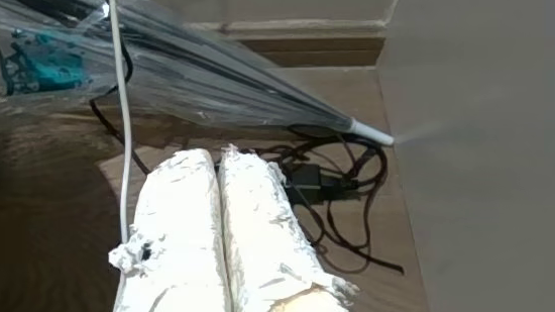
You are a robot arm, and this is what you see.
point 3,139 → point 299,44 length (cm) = 42
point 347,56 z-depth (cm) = 94
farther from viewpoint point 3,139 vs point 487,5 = point 3,139
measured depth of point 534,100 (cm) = 56
